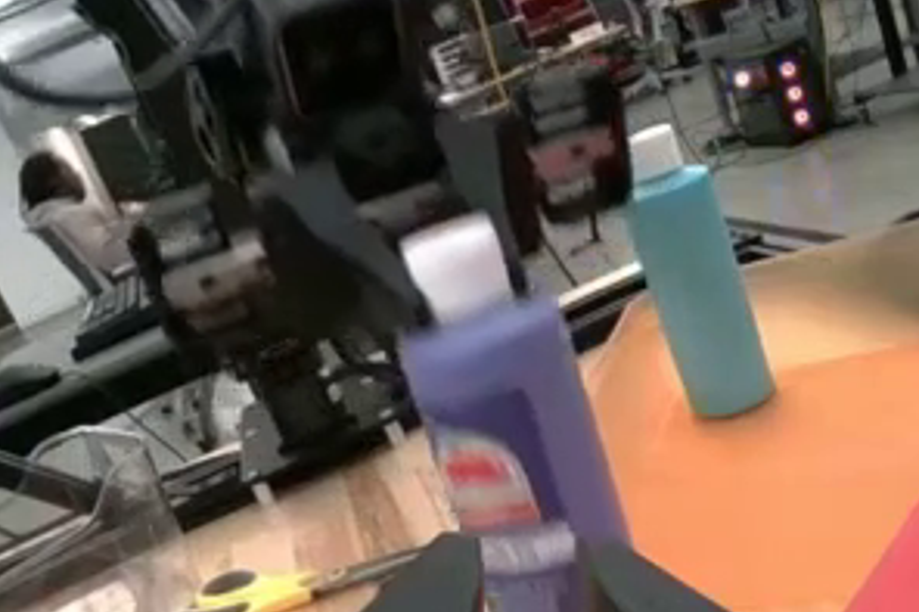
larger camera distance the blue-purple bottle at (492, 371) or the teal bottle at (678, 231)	the teal bottle
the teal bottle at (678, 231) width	4.6 cm
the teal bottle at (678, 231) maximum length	16.3 cm
